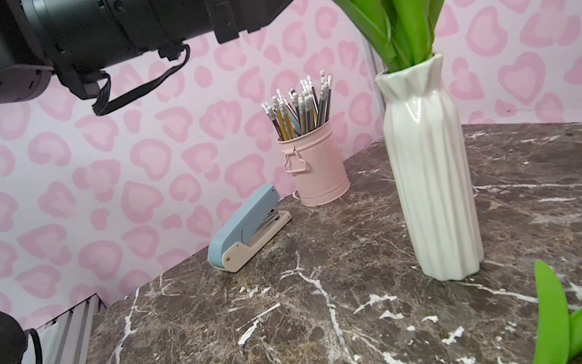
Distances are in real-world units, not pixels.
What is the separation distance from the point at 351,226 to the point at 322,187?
10.8cm

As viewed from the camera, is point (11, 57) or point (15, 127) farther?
point (15, 127)

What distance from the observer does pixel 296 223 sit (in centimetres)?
54.9

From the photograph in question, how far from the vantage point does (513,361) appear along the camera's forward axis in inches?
8.91

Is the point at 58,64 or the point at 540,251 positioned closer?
the point at 58,64

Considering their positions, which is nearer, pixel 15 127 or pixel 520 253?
pixel 520 253

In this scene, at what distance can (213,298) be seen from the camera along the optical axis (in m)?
0.443

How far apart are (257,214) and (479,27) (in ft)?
1.532

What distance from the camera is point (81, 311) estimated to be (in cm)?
57.2

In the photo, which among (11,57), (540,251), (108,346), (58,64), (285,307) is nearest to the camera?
(11,57)

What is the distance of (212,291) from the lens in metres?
0.461

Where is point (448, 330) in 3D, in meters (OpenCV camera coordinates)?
(0.127, 0.112, 0.266)

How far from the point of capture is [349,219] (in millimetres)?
489

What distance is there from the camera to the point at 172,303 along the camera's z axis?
47.4 cm

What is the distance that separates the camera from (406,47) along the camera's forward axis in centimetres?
25.9

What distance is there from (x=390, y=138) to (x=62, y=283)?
608 millimetres

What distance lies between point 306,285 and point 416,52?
25.2 centimetres

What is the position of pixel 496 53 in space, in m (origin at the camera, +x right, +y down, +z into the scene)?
(0.338, -0.193, 0.582)

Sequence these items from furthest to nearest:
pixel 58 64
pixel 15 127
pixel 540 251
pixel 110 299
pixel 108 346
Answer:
pixel 110 299 > pixel 15 127 > pixel 108 346 > pixel 540 251 > pixel 58 64

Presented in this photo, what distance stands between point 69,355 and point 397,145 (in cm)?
50.6

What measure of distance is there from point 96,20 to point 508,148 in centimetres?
51.2

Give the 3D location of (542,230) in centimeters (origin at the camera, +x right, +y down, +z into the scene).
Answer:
(24.1, 4.4, 32.5)

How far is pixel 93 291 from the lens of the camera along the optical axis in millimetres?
611
